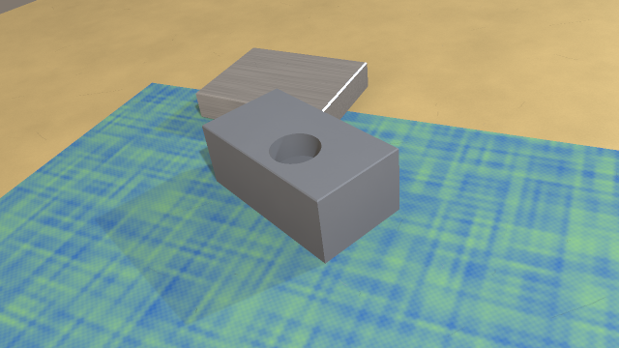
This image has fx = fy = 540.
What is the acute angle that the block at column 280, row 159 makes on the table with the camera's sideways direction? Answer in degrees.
49 degrees
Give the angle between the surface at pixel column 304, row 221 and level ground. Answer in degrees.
90 degrees
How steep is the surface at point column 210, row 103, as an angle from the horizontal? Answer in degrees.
90 degrees
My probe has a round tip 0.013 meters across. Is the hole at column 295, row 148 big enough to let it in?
yep
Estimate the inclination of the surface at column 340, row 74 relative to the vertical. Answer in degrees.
90 degrees
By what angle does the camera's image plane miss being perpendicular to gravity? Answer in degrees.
53 degrees
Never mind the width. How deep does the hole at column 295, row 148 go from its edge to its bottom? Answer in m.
0.012 meters
